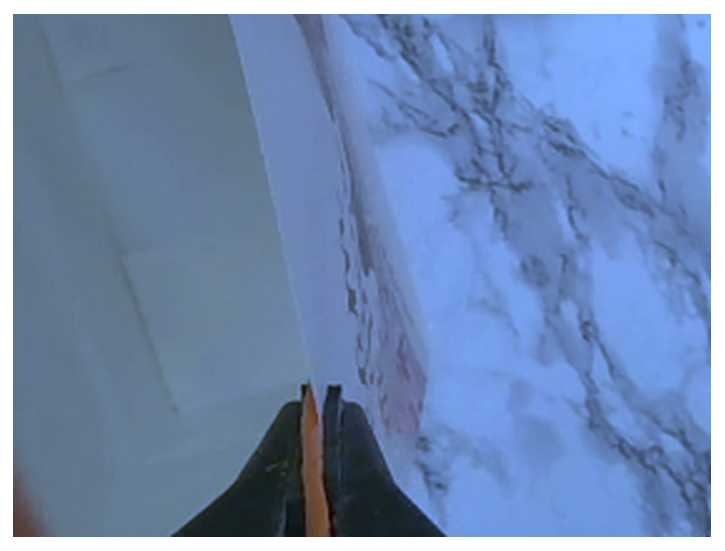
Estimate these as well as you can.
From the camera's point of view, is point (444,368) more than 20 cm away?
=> Yes.
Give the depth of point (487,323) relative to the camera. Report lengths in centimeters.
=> 44.9 cm.
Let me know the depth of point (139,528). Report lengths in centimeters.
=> 28.8 cm.
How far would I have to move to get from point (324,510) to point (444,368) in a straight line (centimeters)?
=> 34.3 cm.
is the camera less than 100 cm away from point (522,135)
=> Yes.
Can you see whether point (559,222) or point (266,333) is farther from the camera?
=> Point (559,222).
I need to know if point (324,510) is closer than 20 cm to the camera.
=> Yes.
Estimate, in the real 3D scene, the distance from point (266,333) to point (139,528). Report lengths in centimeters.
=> 6.9 cm.
